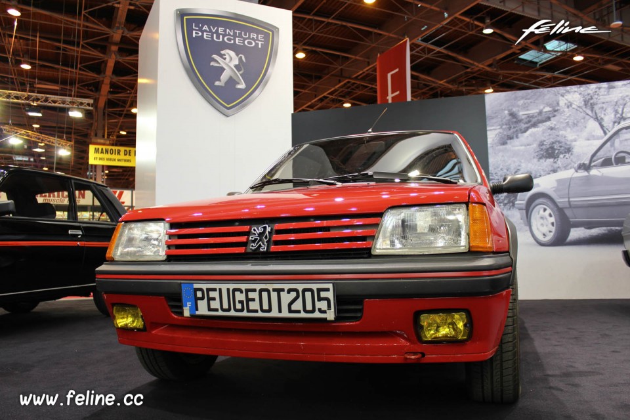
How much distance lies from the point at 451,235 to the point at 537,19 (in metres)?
11.9

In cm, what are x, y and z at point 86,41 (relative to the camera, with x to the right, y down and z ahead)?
(-575, -426, 1143)

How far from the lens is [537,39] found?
12438mm

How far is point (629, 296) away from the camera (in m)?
4.84

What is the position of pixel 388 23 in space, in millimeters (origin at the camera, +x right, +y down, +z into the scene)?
(1916, -4845, 11758)

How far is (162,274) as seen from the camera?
1575mm

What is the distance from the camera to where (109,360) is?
2574mm

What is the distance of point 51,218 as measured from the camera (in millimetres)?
3523

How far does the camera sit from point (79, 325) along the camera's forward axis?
3.78m

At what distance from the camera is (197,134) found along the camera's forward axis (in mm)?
4977

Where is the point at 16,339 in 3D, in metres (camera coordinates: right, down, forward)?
(-2.14, 0.93, 3.25)

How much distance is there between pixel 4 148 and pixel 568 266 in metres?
20.9

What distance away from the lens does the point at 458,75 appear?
49.1 ft

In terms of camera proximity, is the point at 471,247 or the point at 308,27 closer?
the point at 471,247

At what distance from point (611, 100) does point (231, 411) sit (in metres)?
5.26

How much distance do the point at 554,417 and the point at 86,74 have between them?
52.6ft

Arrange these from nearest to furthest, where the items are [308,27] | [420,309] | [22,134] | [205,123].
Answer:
[420,309]
[205,123]
[308,27]
[22,134]

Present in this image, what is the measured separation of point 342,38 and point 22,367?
11939 millimetres

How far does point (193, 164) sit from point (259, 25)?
1855 millimetres

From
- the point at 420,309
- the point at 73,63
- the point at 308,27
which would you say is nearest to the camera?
the point at 420,309

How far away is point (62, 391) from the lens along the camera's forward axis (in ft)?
6.65

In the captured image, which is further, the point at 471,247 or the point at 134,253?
the point at 134,253

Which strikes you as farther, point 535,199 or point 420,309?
point 535,199
